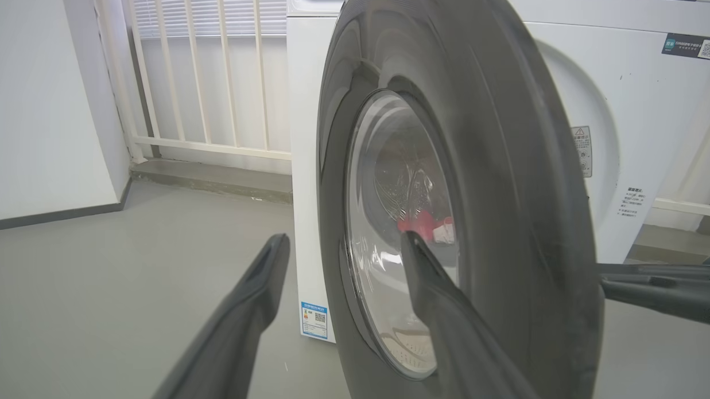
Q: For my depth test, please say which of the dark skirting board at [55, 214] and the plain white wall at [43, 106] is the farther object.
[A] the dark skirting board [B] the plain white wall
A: A
